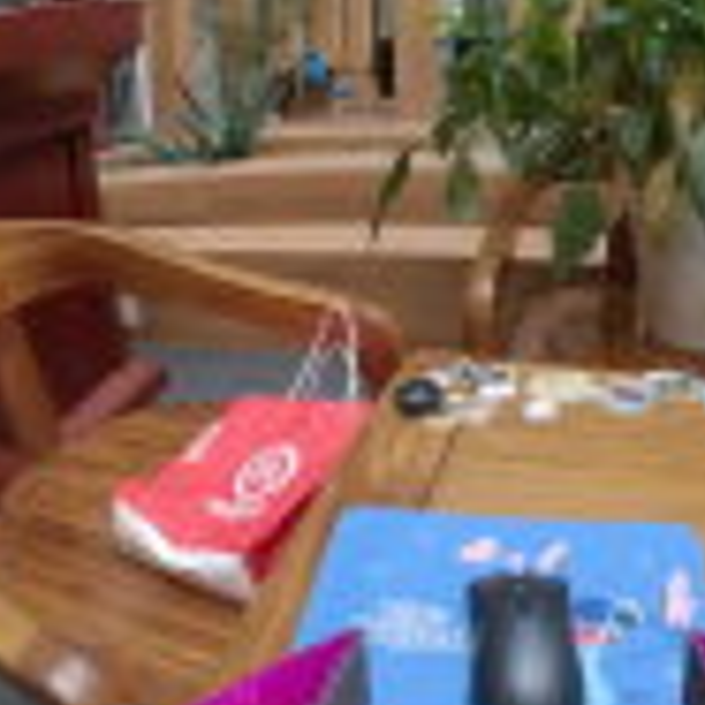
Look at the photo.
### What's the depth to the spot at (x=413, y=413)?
59.4 cm.

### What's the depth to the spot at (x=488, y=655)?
30.9 cm.

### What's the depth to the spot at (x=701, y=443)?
50.8 cm.

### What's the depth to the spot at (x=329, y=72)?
639.3 cm.

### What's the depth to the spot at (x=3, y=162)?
128.6 cm.

